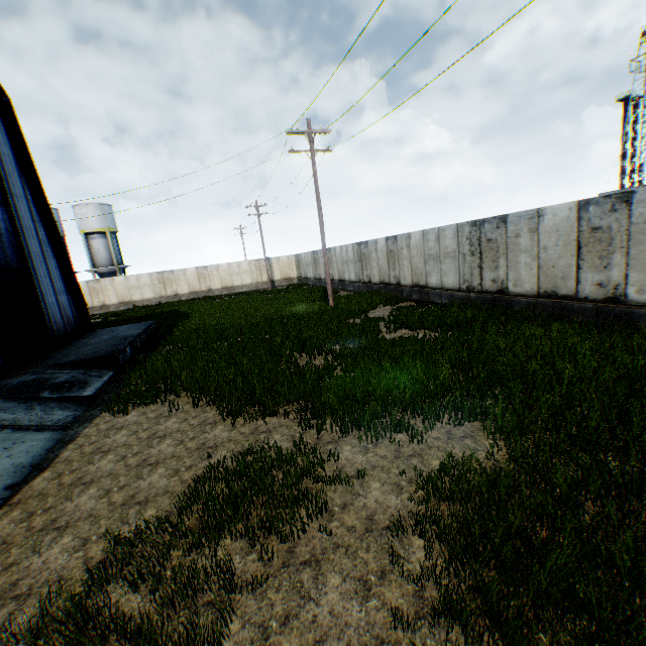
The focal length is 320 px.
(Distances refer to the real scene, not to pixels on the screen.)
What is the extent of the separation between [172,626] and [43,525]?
10.4 feet

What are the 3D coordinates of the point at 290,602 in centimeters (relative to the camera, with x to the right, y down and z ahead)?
(-31, 267, 310)

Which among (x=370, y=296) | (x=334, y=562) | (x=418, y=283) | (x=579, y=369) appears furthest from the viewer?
(x=370, y=296)

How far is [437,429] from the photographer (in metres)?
5.61

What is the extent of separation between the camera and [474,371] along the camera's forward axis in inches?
277

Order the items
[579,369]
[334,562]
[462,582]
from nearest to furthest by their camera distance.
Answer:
[462,582] < [334,562] < [579,369]

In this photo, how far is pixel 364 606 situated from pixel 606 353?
23.7 feet

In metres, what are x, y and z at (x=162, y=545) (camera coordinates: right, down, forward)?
(-1.96, 2.71, 3.94)

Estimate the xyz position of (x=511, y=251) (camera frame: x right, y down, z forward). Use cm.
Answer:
(681, -257, 1168)

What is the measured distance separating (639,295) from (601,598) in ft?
29.0

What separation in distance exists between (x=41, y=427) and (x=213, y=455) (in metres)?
4.86

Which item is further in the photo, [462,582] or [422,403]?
[422,403]

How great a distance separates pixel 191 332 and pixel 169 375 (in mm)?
6664

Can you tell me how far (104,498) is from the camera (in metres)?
4.95

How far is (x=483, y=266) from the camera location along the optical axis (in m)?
13.0

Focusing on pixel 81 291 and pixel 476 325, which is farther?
pixel 81 291

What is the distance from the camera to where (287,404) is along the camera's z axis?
727 centimetres

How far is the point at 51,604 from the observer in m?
3.33

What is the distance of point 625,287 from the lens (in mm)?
8641

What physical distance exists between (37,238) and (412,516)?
62.1ft

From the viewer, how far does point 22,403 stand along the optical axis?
8.38 metres

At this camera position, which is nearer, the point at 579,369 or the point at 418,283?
the point at 579,369

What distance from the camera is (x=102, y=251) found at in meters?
39.6
